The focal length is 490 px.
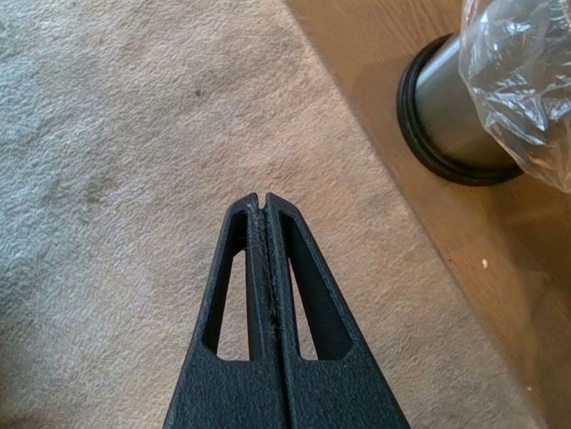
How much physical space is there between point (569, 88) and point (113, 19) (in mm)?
577

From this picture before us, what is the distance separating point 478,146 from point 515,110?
21.0 cm

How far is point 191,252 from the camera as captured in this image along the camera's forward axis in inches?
26.01

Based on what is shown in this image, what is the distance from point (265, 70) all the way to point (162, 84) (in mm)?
151

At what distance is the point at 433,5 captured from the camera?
0.796m

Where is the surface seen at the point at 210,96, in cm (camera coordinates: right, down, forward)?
(-10.8, -16.7, 70.6)

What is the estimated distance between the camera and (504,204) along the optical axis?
0.752m

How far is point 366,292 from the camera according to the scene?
69.3 cm

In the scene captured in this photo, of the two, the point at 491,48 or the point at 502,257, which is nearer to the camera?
the point at 491,48

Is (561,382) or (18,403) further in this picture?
(561,382)

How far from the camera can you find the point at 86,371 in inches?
24.00

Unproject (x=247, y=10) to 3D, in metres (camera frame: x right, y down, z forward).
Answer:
(-0.058, -0.302, 0.741)

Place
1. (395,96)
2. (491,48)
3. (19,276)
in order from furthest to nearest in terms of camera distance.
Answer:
(395,96)
(19,276)
(491,48)

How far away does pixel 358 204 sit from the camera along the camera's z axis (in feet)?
2.341

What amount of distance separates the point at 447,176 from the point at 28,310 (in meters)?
0.610

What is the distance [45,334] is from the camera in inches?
23.95

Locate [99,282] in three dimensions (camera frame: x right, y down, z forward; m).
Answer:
(-0.250, 0.092, 0.632)

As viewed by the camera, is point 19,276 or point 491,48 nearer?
point 491,48

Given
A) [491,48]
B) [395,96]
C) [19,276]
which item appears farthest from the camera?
[395,96]

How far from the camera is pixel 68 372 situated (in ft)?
1.986

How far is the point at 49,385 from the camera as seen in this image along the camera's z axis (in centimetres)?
59.8

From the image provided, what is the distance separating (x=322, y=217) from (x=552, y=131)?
0.310 m

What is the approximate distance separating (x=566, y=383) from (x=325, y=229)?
1.298 feet
